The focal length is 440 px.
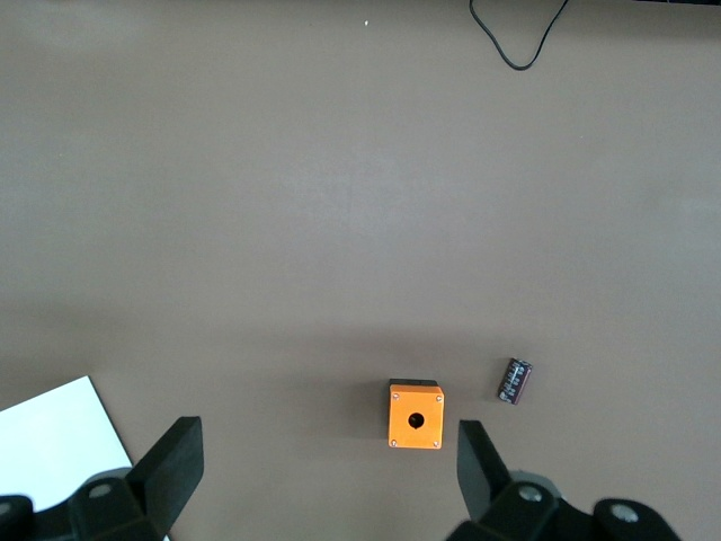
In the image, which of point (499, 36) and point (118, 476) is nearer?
point (118, 476)

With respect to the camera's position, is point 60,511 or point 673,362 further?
point 673,362

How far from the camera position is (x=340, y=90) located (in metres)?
0.63

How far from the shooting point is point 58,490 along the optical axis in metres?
0.53

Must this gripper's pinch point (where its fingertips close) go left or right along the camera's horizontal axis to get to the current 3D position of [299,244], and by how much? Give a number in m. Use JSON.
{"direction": "left", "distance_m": 0.084}

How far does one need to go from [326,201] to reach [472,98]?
0.846 ft

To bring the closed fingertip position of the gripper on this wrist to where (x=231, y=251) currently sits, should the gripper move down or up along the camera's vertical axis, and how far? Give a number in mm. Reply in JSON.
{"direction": "up", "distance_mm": 90}

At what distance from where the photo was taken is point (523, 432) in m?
0.65

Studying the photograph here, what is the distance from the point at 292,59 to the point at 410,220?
0.29 metres

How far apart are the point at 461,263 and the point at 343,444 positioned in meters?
0.33

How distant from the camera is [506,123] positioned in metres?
0.63

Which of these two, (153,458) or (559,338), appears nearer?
(153,458)

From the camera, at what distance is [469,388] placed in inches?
25.62

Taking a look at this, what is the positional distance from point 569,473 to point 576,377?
0.15 metres

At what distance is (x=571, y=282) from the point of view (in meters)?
0.64

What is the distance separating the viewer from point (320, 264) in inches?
25.36

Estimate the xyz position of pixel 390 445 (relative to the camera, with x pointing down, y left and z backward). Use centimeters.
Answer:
(23.7, -3.7, -59.4)

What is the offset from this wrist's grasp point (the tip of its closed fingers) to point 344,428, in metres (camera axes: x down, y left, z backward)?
(0.177, 0.018, -0.494)

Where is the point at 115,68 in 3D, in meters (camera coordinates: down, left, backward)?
(-0.299, 0.363, -0.633)

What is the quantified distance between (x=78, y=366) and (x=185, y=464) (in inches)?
25.70

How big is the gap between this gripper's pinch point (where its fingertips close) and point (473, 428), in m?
0.05

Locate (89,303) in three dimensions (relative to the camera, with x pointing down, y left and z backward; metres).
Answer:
(0.048, 0.414, -0.654)

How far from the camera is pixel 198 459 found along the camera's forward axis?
148 millimetres

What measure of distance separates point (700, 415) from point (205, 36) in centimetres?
92.1

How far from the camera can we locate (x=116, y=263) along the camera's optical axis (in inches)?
25.58
